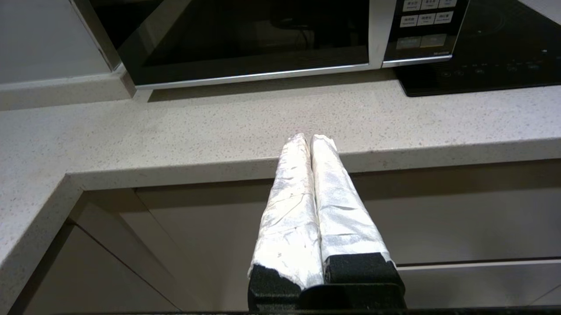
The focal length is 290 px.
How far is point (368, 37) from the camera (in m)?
0.385
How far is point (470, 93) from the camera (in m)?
0.404
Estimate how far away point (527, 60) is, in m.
0.427
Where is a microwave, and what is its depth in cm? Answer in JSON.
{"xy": [191, 43], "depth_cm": 41.2}
